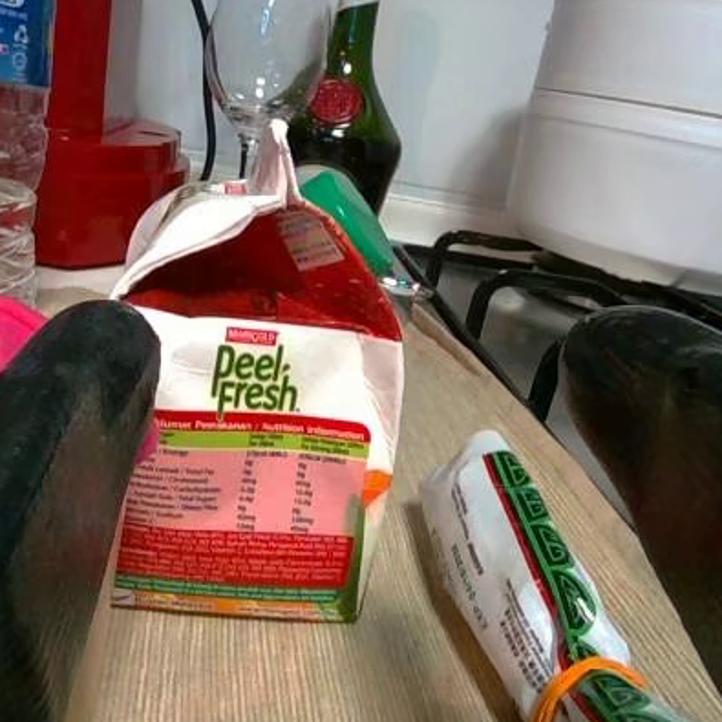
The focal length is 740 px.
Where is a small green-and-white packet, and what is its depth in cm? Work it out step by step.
Location: (516, 573)
Edges: (480, 644), (588, 576)
Span in the image = √((588 − 480)² + (644 − 576)²) = 128 px
Actual span ≈ 2.6 cm
Distance from the camera = focal length × actual span / span in the image = 740 × 2.6 / 128 = 15.0 cm
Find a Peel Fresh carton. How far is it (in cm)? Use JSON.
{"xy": [271, 419], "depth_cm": 15.2}
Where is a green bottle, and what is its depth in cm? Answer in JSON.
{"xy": [351, 90], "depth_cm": 48.9}
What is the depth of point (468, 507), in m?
0.175
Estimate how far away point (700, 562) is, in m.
0.075
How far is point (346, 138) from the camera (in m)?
0.487
